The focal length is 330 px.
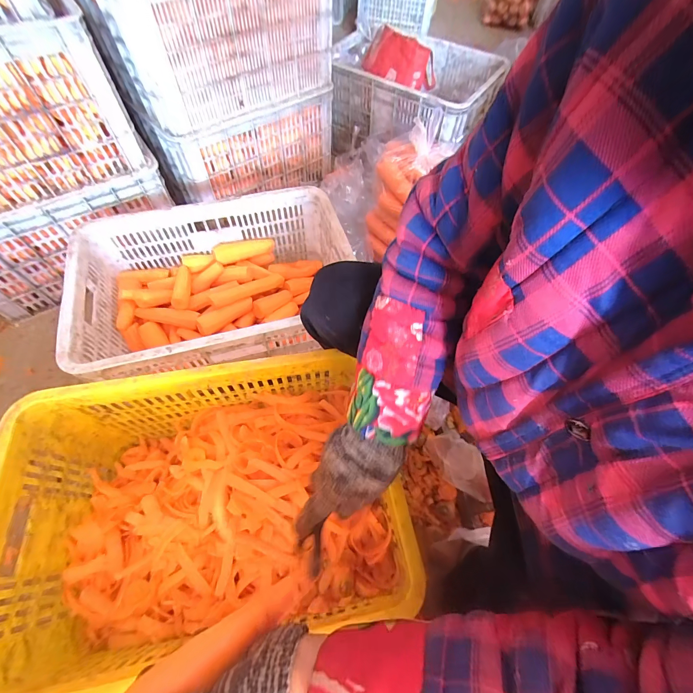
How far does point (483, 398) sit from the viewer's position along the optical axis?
259 mm

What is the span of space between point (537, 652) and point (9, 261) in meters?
1.117

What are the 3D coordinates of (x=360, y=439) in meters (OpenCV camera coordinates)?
(0.015, 0.099, 0.351)

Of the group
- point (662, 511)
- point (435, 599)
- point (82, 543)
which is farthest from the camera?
point (435, 599)

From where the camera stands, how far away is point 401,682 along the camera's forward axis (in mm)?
205

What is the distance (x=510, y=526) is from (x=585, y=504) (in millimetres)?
489

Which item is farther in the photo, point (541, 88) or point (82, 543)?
point (82, 543)

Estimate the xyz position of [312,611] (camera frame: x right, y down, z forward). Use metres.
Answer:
(-0.043, 0.337, 0.417)

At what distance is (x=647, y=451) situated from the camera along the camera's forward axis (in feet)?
0.515

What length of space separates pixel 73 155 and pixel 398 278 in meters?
0.787

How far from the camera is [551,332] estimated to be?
0.622 ft

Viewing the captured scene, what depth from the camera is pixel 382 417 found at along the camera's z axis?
330 millimetres

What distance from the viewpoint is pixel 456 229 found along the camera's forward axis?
264 mm

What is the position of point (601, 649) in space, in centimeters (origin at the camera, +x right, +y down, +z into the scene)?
(15.5, 18.4, 19.9)

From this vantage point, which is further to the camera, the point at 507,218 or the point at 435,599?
the point at 435,599

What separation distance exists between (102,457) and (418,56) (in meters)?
1.344

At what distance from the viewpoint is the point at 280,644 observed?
0.793 feet

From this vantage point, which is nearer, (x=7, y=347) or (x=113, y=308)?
(x=113, y=308)

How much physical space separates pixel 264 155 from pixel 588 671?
117.8cm

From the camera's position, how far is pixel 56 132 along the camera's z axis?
2.098ft

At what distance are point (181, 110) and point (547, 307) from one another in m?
0.934

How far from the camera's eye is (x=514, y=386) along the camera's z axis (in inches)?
8.95

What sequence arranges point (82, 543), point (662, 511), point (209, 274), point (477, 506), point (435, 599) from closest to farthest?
point (662, 511)
point (82, 543)
point (435, 599)
point (477, 506)
point (209, 274)
